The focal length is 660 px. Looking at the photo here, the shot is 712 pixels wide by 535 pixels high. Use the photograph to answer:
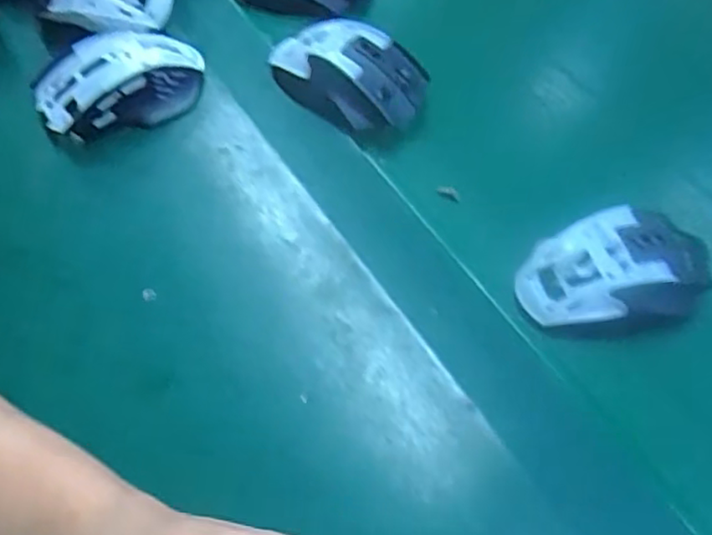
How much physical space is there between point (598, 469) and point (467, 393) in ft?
0.245

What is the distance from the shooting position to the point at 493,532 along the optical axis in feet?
1.068

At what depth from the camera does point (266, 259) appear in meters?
0.406

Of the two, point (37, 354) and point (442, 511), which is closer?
point (442, 511)

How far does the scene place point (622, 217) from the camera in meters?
0.398

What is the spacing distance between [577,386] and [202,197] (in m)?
0.256

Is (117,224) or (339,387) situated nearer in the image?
(339,387)

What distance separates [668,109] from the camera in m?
1.058

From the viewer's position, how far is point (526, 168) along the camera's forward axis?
126.8 centimetres

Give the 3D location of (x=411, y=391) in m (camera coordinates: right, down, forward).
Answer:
(0.030, 0.068, 0.361)

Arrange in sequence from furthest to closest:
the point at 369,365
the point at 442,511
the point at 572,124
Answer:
the point at 572,124, the point at 369,365, the point at 442,511

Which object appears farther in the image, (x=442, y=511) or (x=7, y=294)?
(x=7, y=294)

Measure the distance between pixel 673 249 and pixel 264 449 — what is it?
26.2 centimetres

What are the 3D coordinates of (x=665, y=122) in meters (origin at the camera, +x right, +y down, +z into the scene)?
(0.483, -0.226, 1.063)

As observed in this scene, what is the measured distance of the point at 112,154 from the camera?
0.444 meters

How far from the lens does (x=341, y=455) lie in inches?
13.59

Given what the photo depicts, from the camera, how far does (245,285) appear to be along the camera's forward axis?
1.297 ft

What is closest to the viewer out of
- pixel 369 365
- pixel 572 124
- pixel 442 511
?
pixel 442 511

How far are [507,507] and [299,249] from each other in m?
0.188

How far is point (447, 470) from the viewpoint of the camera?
34.0 centimetres

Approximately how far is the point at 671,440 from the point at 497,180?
984 mm

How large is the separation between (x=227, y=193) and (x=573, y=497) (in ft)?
0.886

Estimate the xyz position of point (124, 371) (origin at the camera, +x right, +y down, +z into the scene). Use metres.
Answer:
(-0.129, 0.058, 0.363)
